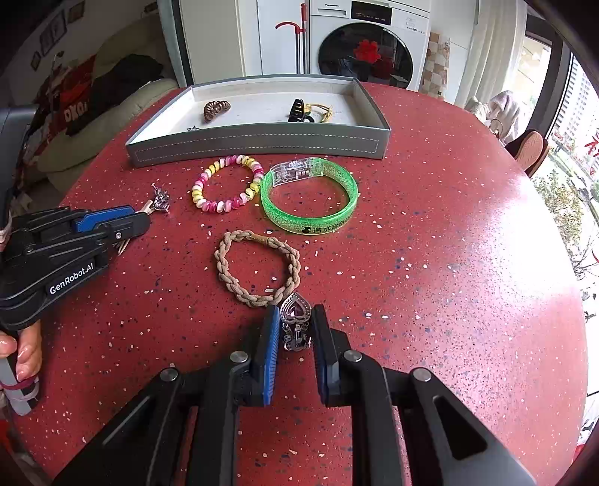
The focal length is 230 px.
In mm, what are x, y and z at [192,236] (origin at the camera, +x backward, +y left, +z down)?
(-164, 77, -15)

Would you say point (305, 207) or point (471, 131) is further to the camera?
point (471, 131)

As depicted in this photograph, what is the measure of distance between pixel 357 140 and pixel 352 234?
0.101 m

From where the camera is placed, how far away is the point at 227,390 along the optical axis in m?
0.061

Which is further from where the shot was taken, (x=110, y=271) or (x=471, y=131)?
(x=471, y=131)

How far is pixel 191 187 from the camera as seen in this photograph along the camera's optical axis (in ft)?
0.640

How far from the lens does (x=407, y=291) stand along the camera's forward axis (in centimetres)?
13.7

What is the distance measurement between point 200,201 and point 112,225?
0.075 metres

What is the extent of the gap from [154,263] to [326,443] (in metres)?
0.166

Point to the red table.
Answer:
(449, 262)

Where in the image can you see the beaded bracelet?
[227, 183]

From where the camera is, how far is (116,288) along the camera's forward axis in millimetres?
141

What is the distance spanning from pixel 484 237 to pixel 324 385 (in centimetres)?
19.9

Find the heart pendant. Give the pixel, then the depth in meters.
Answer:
[296,312], 0.127 meters

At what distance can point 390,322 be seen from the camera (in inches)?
5.01

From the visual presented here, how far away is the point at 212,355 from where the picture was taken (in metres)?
0.119

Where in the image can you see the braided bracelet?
(258, 271)

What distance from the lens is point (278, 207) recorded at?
0.578 feet

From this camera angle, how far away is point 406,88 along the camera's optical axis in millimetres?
891

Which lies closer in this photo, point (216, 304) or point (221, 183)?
point (216, 304)

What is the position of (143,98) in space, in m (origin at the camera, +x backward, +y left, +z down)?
(-0.636, 0.623, -0.651)
